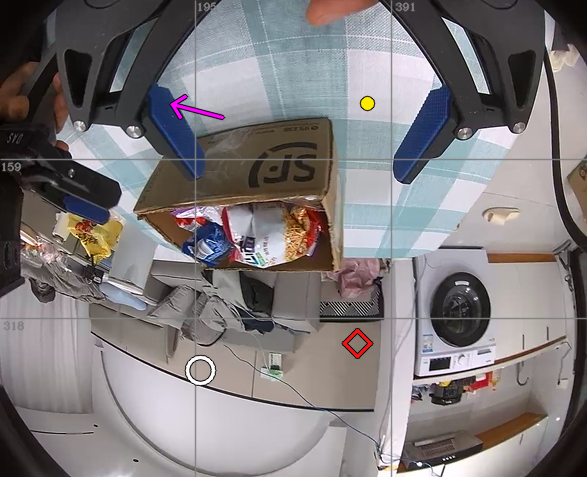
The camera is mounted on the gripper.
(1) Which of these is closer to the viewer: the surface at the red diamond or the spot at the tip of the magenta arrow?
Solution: the spot at the tip of the magenta arrow
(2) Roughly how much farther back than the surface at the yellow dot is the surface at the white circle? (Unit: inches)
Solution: 80.6 inches
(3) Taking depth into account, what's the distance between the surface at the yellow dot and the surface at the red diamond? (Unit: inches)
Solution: 93.5 inches
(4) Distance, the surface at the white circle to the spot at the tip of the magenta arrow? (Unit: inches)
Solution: 115.6 inches
